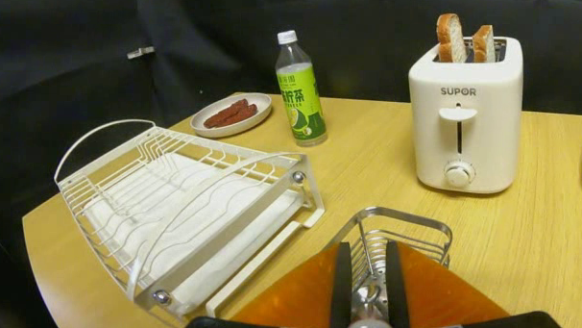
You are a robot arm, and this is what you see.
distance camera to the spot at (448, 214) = 29.9 centimeters
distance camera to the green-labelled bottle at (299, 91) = 46.0 centimeters
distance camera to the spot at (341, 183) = 40.3 centimeters
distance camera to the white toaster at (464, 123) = 26.0 centimeters
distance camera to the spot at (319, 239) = 32.5 centimeters
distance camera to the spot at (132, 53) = 95.7 centimeters
